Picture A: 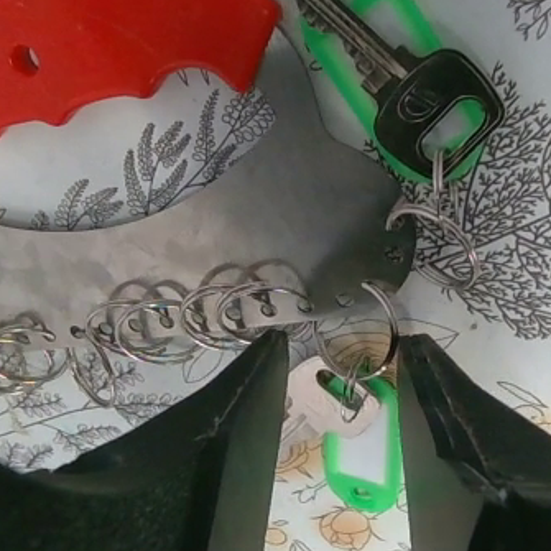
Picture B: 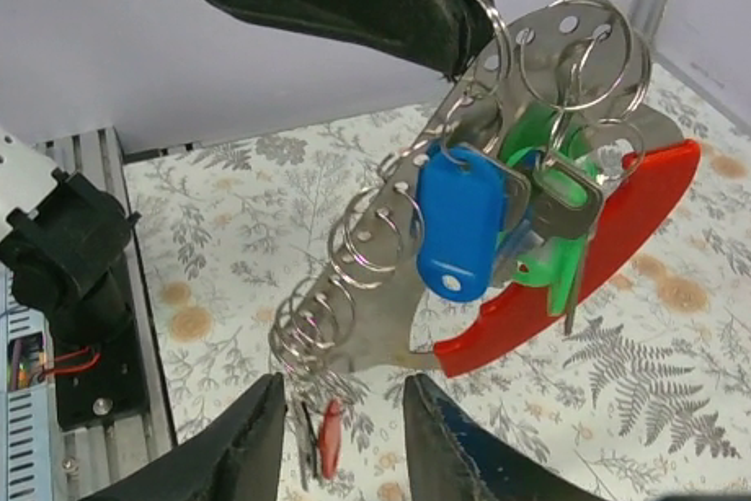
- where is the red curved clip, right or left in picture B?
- Right
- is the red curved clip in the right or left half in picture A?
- Left
